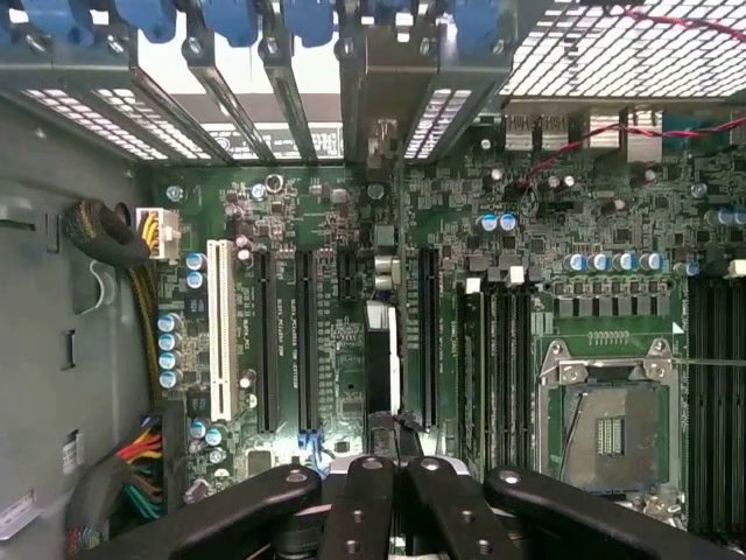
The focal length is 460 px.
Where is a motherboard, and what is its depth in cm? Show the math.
Position in the image: (472, 300)
Edges: (161, 332), (688, 332)
Span in the image = 688 - 161 = 527 px
Actual span ≈ 27.0 cm
Distance from the camera = focal length * actual span / span in the image = 460 * 27.0 / 527 = 23.6 cm
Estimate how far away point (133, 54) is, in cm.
12.1
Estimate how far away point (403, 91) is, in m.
0.140
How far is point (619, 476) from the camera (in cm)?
23.9
